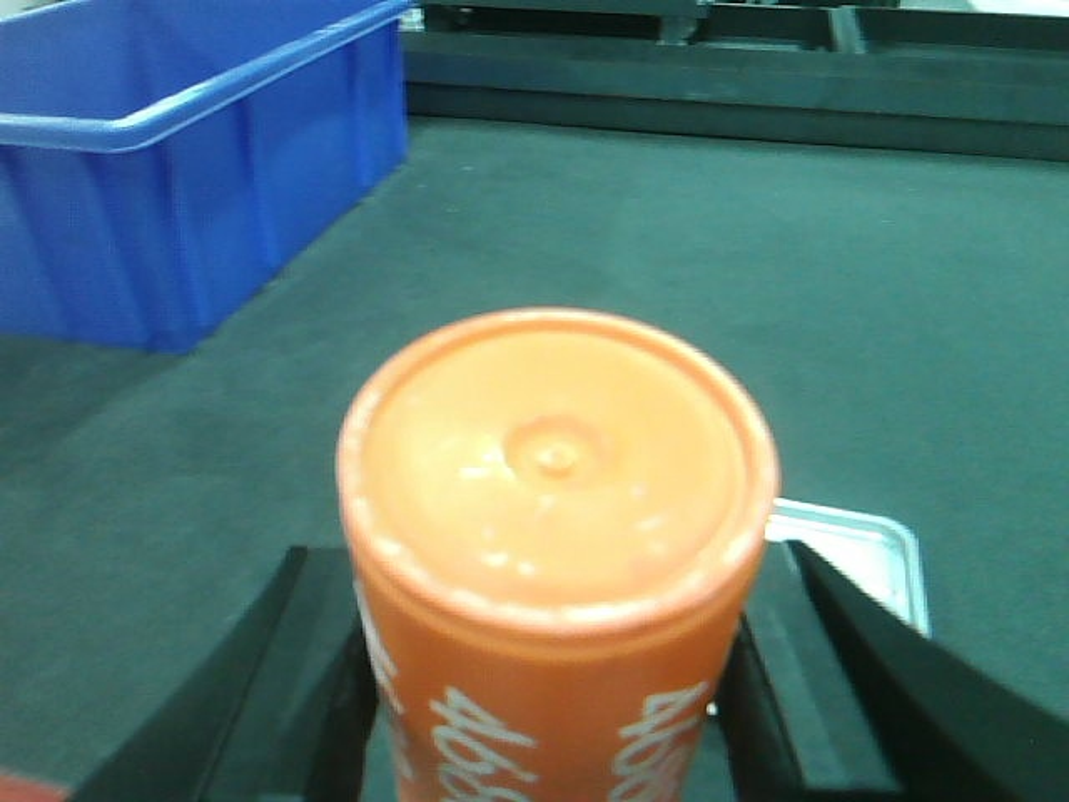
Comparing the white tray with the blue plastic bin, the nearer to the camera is the white tray.
